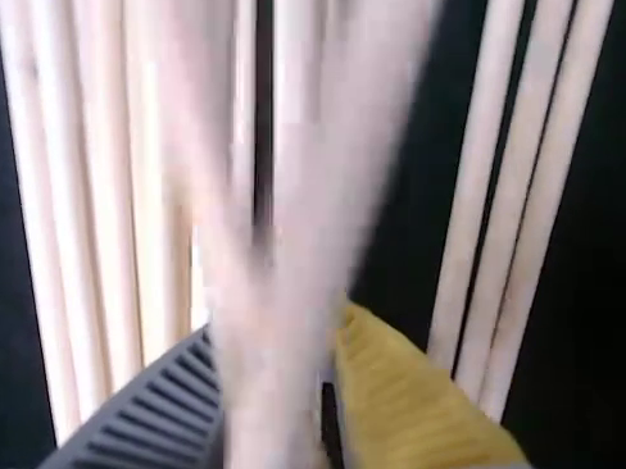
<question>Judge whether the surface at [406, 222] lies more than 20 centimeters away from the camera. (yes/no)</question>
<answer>no</answer>
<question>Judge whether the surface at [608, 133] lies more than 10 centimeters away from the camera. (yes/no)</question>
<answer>yes</answer>
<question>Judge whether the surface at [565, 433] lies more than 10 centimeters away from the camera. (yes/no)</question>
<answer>yes</answer>
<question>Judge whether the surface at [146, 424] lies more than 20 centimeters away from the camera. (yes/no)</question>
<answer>no</answer>
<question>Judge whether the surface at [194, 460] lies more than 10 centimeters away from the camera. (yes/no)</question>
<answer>no</answer>
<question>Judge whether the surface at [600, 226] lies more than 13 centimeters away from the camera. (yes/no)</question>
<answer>yes</answer>
